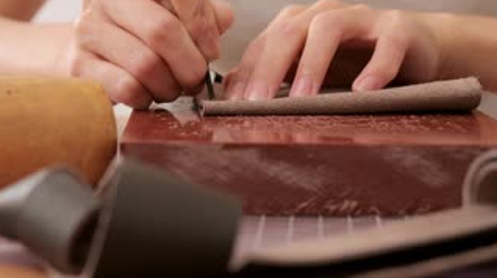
Q1. Please tell me the depth of the brown leather sheet as seen from the camera.
[A] 50.6 cm
[B] 88.1 cm
A1. [B]

Q2. Please tell me the depth of point (436, 196) as seen from the camera.
[A] 779.4 cm
[B] 77.7 cm
[C] 361.4 cm
[D] 167.5 cm
A2. [B]

Q3. Please tell me the depth of point (121, 64) as seen from the camera.
[A] 98.6 cm
[B] 47.9 cm
[C] 23.3 cm
[D] 11.3 cm
A3. [A]

Q4. Please tell me the depth of point (121, 60) as seen from the camera.
[A] 191.1 cm
[B] 26.5 cm
[C] 98.9 cm
[D] 51.2 cm
A4. [C]

Q5. Please tell me the depth of point (271, 110) as seen from the camera.
[A] 40.2 cm
[B] 192.4 cm
[C] 87.9 cm
A5. [C]

Q6. How much is the distance from the brown leather sheet at (360, 100) to point (436, 196)?
[A] 5.3 cm
[B] 11.4 cm
A6. [B]

Q7. Estimate the true distance between point (271, 110) and point (121, 64).
[A] 26.2 cm
[B] 13.4 cm
A7. [B]

